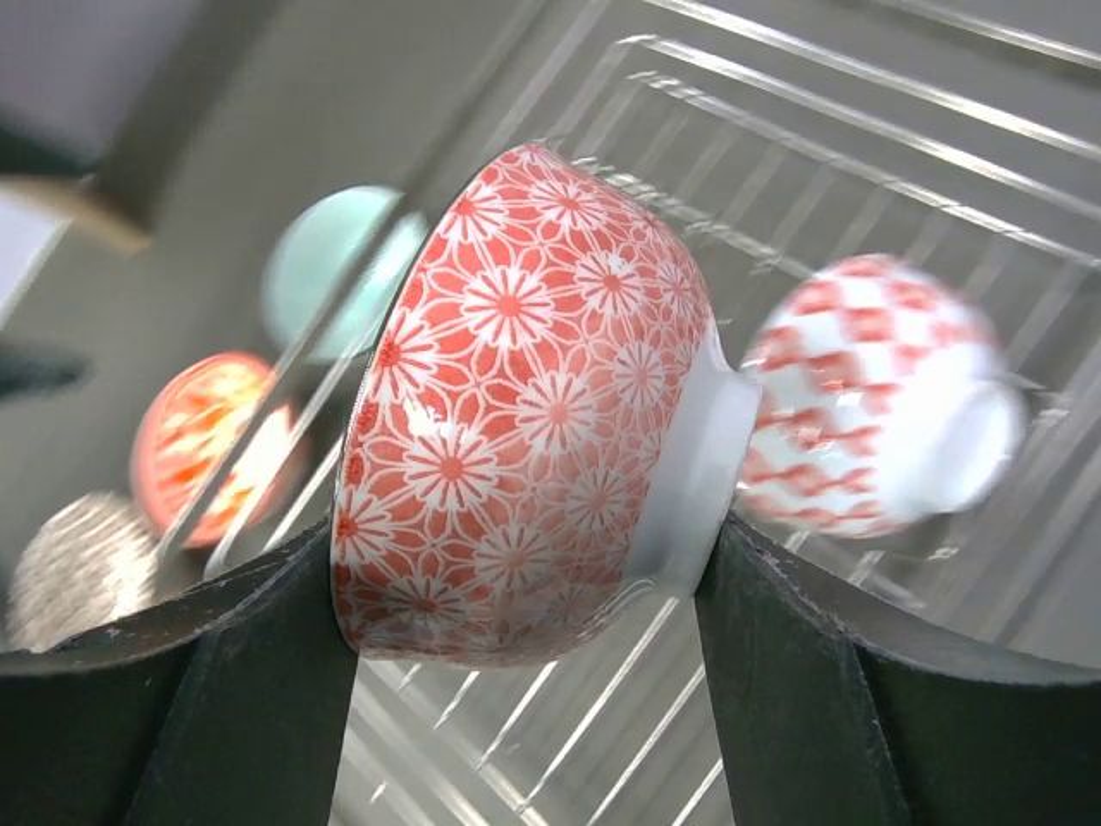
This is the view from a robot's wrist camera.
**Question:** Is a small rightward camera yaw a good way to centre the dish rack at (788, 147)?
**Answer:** yes

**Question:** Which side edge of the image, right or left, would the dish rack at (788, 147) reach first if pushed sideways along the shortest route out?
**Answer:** right

